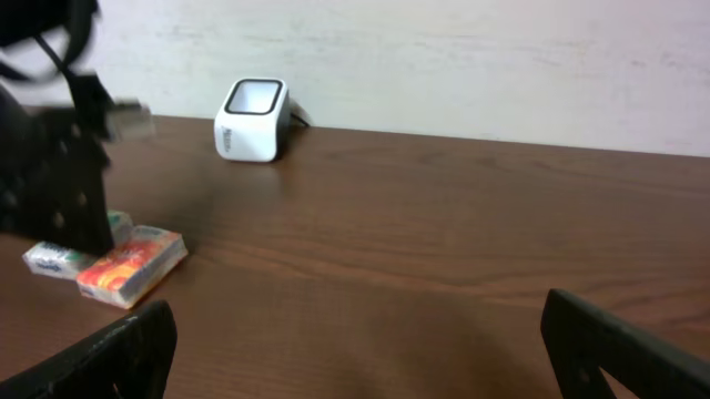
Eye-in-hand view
Q1. Tell me whether the jaws would still fall short of the box @ x=134, y=266 once pushed 100 mm along their axis.
A1. yep

Q2. The box @ x=134, y=266, left or right of the fingertips, and how much? Tell me briefly.
A2. 180 mm left to line up with the box @ x=134, y=266.

